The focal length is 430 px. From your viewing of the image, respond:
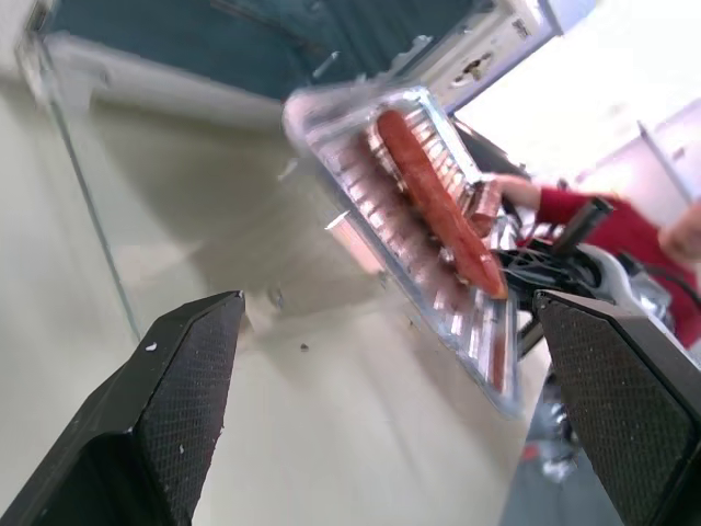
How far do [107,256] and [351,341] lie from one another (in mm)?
161

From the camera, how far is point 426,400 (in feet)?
1.085

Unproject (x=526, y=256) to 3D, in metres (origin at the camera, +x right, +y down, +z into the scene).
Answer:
(0.110, -0.005, 0.270)

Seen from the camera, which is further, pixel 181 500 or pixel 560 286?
pixel 560 286

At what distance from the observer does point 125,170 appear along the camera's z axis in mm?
225

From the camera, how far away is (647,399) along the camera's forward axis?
0.065 meters

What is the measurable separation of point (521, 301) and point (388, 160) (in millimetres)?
129

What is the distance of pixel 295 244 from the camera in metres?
0.301

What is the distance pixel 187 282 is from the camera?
0.222 metres

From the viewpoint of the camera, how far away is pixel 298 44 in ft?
1.276

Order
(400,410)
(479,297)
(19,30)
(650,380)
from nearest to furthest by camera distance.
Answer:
(650,380) → (19,30) → (479,297) → (400,410)

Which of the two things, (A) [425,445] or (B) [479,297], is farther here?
(A) [425,445]

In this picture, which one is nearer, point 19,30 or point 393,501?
point 19,30

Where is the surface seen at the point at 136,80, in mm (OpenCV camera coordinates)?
(-110, -95, 219)

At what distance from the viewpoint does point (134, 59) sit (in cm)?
22.0

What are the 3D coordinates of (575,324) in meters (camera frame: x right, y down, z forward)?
(0.046, 0.012, 0.087)

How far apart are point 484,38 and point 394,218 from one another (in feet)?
0.675

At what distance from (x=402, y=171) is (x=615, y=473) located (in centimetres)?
16.7

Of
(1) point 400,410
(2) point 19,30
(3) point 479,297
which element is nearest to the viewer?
(2) point 19,30

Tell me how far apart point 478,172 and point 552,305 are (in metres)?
0.241

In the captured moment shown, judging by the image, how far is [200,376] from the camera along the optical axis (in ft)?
0.252

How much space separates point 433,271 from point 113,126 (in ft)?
0.612

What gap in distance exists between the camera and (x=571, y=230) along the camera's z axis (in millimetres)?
272
